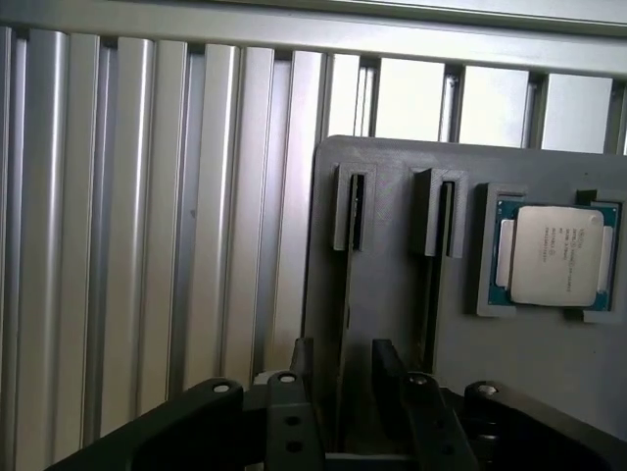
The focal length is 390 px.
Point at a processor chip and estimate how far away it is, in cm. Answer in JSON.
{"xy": [554, 254], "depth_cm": 16.1}
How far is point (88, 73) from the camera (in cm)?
17.7
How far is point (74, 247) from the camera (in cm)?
18.1
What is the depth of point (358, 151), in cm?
17.2
